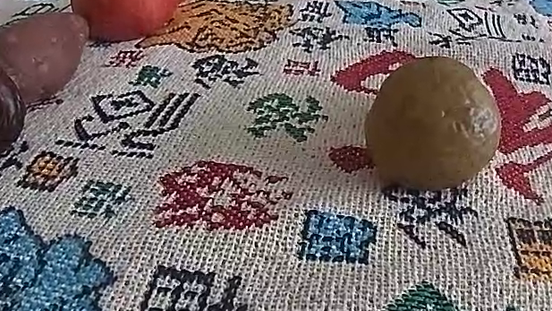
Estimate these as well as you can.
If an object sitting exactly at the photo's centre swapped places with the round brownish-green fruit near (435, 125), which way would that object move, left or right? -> Right.
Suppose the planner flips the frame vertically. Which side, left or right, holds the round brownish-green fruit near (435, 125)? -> Right.
